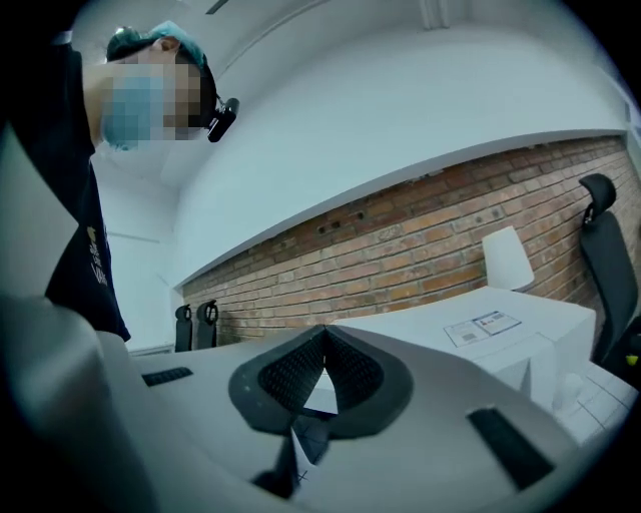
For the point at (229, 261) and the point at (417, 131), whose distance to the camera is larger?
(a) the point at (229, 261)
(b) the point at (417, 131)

(a) the point at (229, 261)

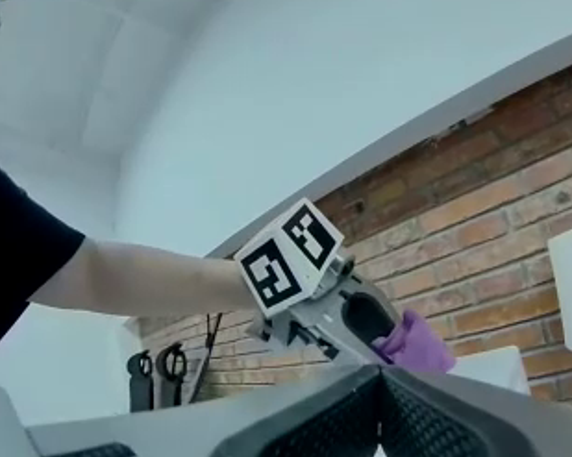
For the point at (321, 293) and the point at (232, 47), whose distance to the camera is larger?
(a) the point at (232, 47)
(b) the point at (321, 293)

(a) the point at (232, 47)

